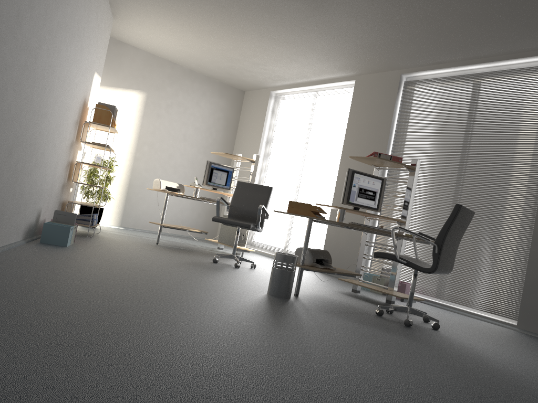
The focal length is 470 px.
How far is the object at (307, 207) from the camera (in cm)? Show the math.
Opposite edges: (287, 210), (325, 212)
Physical span: about 36.1 cm
Apparent span = sqrt((325 - 287)^2 + (212 - 210)^2) = 38 px
Distance from the camera = focal length * physical span / apparent span = 470 * 36.1 / 38 = 446.5 cm
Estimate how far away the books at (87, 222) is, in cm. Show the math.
Opposite edges: (75, 222), (96, 223)
Physical span: about 27.2 cm
Apparent span = sqrt((96 - 75)^2 + (223 - 222)^2) = 21 px
Distance from the camera = focal length * physical span / apparent span = 470 * 27.2 / 21 = 608.8 cm
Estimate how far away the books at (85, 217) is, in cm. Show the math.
Opposite edges: (76, 217), (97, 217)
Physical span: about 26.9 cm
Apparent span = 97 - 76 = 21 px
Distance from the camera = focal length * physical span / apparent span = 470 * 26.9 / 21 = 602.0 cm
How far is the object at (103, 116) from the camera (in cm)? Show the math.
Opposite edges: (94, 112), (116, 117)
Physical span: about 28.8 cm
Apparent span = sqrt((116 - 94)^2 + (117 - 112)^2) = 23 px
Distance from the camera = focal length * physical span / apparent span = 470 * 28.8 / 23 = 588.5 cm
